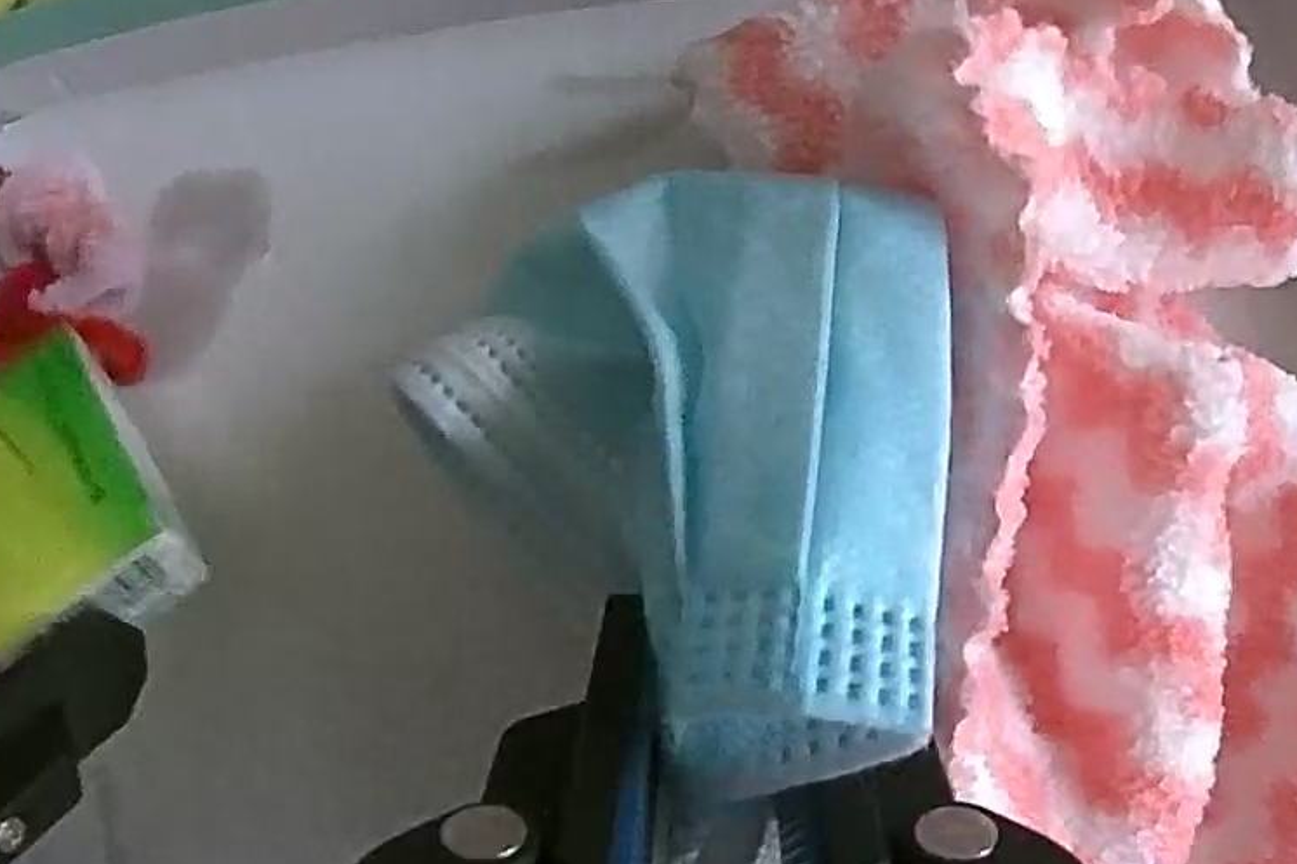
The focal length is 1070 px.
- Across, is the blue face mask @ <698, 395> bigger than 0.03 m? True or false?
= True
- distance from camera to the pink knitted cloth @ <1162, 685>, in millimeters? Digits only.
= 114
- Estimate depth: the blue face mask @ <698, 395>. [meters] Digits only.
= 0.108
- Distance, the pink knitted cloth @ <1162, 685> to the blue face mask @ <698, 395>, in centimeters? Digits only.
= 6.6
